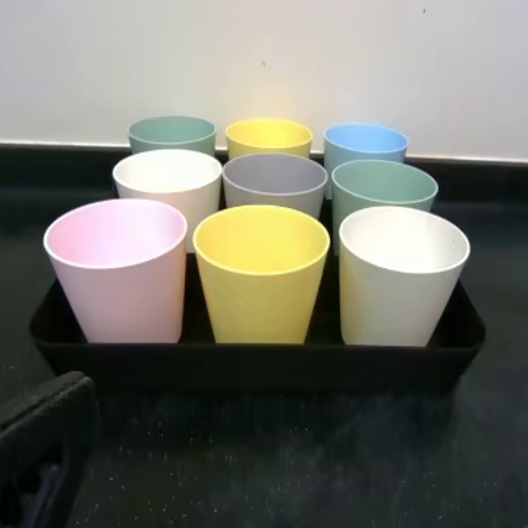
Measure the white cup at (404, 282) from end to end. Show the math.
Actual size ≈ 8.5 cm
Edges: (404, 207), (404, 345)
Size in the image = 345 - 207 = 138 px
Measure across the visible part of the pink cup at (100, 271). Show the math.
Actual size ≈ 6.7 cm
Edges: (55, 271), (184, 271)
Size in the image = 184 - 55 = 129 px
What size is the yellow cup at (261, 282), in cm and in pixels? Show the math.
Actual size ≈ 8.2 cm
Edges: (261, 206), (261, 342)
Size in the image = 342 - 206 = 136 px
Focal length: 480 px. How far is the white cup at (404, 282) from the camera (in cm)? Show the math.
Depth = focal length × actual size / size in the image = 480 × 8.5 / 138 = 29.6 cm
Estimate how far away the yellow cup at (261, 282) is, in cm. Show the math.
Depth = focal length × actual size / size in the image = 480 × 8.2 / 136 = 28.9 cm
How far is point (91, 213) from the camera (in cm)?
27.9
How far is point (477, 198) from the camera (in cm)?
50.4
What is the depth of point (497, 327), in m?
0.349
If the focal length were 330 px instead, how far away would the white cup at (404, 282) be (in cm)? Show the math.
Depth = focal length × actual size / size in the image = 330 × 8.5 / 138 = 20.3 cm
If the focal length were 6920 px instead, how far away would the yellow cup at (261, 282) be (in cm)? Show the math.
Depth = focal length × actual size / size in the image = 6920 × 8.2 / 136 = 417.2 cm
